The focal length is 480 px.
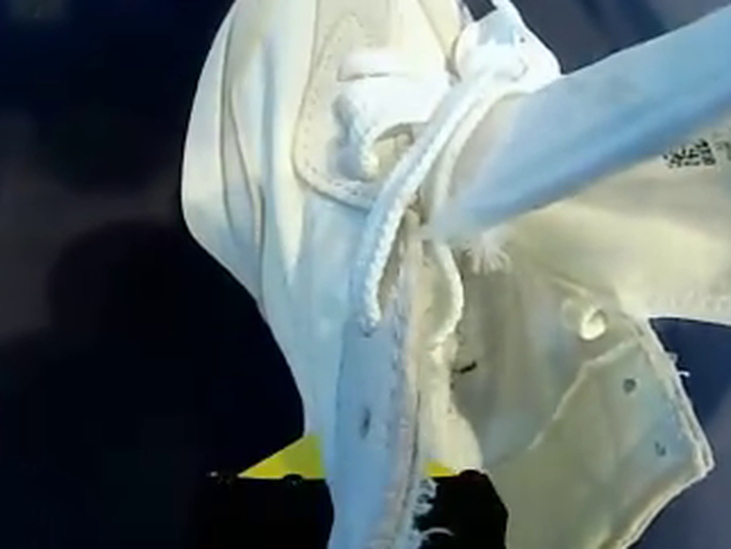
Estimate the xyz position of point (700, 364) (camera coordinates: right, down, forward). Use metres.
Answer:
(0.249, 0.071, 0.290)

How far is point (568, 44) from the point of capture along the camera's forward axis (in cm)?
27.0

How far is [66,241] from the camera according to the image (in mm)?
172

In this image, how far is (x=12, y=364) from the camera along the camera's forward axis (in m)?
0.16

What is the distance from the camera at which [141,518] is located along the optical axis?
0.17 m

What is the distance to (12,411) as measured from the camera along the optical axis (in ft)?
0.52

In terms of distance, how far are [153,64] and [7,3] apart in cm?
9.6

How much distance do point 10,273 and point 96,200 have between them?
5.1 centimetres

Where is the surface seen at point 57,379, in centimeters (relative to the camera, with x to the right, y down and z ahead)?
(-12.6, 4.6, 16.6)

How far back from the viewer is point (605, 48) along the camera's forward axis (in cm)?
28.2

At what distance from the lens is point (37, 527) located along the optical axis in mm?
154

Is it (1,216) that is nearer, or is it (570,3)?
(1,216)

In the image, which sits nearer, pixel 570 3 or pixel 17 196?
pixel 17 196

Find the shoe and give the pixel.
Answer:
(380,189)

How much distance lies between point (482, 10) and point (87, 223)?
0.24 metres

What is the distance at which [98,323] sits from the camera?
0.17m

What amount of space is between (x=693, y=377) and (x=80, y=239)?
1.263 ft
